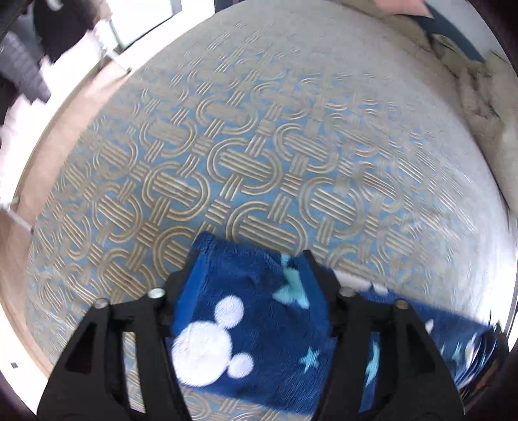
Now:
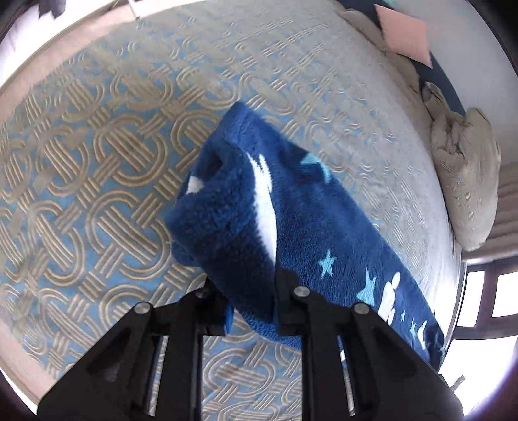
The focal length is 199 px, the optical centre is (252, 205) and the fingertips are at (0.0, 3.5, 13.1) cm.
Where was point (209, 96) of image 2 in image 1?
[176, 207]
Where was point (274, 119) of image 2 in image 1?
[256, 203]
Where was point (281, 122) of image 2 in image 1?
[267, 203]
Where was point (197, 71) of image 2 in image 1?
[160, 173]
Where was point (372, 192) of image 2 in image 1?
[400, 236]
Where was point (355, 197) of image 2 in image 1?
[378, 256]
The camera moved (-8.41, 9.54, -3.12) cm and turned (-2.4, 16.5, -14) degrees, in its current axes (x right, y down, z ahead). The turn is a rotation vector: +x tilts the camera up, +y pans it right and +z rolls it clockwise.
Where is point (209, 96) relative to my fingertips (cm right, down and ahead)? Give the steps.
In image 1: (176, 207)
Lens distortion: large, but it mostly cancels out here
Without the rotation = (176, 207) rotated by (2.4, -16.5, 14) degrees = (104, 169)
Disparity in x = 104 - 209 = -105 px
Pixels from centre = 104 - 252 = -148 px
Depth = (focal length * move right - pixels from centre * move ahead) / disparity = (199 * (-8.41) - (-148) * (-3.12)) / (-105) = (-1673.59 - 461.76) / (-105) = -2135.35 / (-105) = 20.3 cm
Right of the camera: about -5.0 cm
Down from the camera: about -12.6 cm
Offset = (right, down, depth) - fingertips = (-5.0, -12.6, 20.3) - (0.0, 3.5, 13.1) = (-5.0, -16.1, 7.2) cm
Would closing now pinch that exact spot? no
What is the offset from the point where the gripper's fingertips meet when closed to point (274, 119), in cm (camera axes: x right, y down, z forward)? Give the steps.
In image 1: (256, 203)
Lens distortion: small
Without the rotation = (256, 203) rotated by (2.4, -16.5, 14) degrees = (199, 188)
Disparity in x = 199 - 274 = -75 px
Pixels from centre = 199 - 252 = -53 px
Depth = (focal length * move right - pixels from centre * move ahead) / disparity = (199 * (-8.41) - (-53) * (-3.12)) / (-75) = (-1673.59 - 165.36) / (-75) = -1838.95 / (-75) = 24.5 cm
Right of the camera: about 2.9 cm
Down from the camera: about -11.4 cm
Offset = (right, down, depth) - fingertips = (2.9, -11.4, 24.5) - (0.0, 3.5, 13.1) = (2.9, -14.9, 11.4) cm
Would closing now pinch that exact spot? no
